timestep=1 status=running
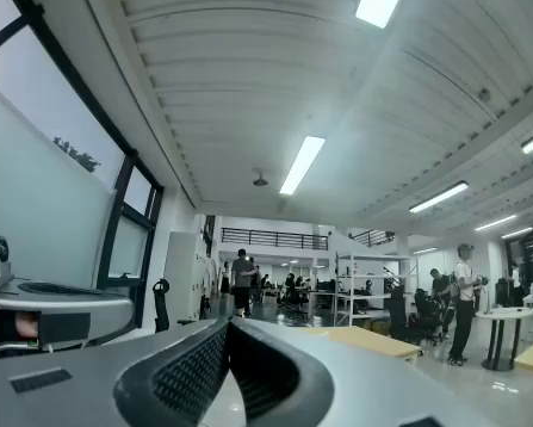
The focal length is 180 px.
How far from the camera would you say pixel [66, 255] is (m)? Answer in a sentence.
Pixel [66, 255] sits about 0.87 m away.

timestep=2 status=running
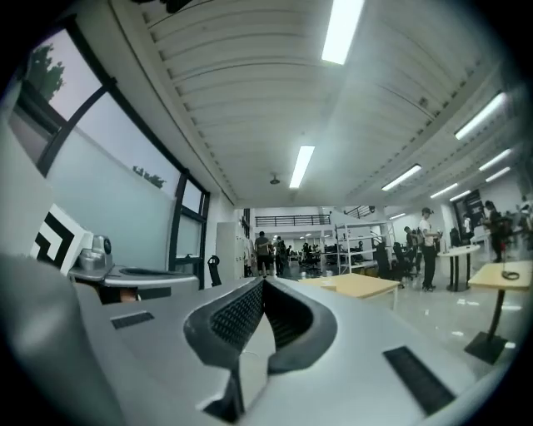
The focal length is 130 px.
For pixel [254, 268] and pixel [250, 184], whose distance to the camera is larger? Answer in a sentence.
Pixel [254, 268] sits farther back.

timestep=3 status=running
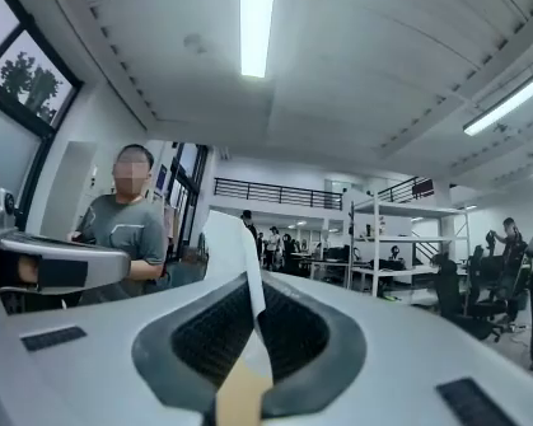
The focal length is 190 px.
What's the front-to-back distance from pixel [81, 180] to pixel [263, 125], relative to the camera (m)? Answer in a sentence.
My estimate is 1.32 m.

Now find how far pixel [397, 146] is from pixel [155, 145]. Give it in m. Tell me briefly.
Straight line: 3.77 m.

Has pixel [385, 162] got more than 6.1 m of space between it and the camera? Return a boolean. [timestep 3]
False

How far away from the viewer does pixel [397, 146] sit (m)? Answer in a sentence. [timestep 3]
The depth is 2.33 m.

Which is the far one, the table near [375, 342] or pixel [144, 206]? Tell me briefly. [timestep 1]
Pixel [144, 206], by depth.

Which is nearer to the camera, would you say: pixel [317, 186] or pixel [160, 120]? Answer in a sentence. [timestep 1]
That's pixel [160, 120].

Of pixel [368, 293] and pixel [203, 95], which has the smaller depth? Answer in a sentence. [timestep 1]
Pixel [203, 95] is the nearer one.

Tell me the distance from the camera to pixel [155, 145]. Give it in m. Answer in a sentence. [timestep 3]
I'd estimate 2.79 m.

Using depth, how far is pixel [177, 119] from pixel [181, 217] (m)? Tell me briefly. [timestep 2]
~1.47 m

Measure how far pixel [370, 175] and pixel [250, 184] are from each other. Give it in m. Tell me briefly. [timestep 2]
Roughly 3.00 m in a straight line.

